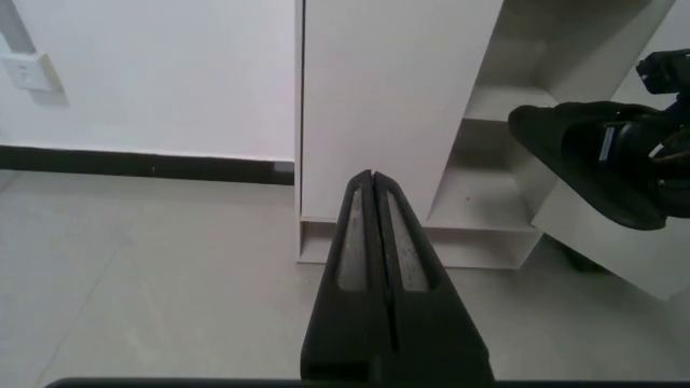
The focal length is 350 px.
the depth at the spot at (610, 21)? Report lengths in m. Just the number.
0.578

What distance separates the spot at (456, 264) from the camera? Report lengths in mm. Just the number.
859

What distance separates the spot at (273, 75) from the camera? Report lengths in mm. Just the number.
802

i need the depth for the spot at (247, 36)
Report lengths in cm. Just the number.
74.6

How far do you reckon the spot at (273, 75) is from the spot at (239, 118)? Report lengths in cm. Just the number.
14.2

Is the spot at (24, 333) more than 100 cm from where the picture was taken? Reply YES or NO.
NO

